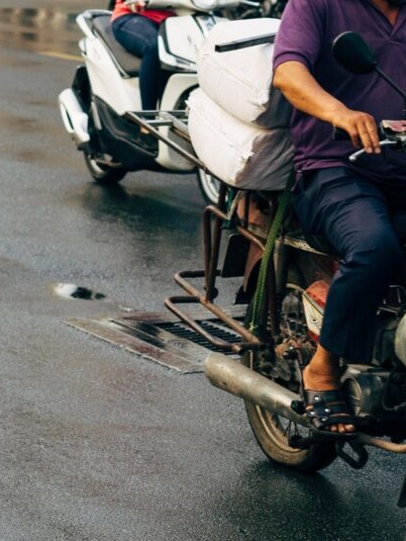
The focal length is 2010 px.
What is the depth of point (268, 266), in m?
5.492
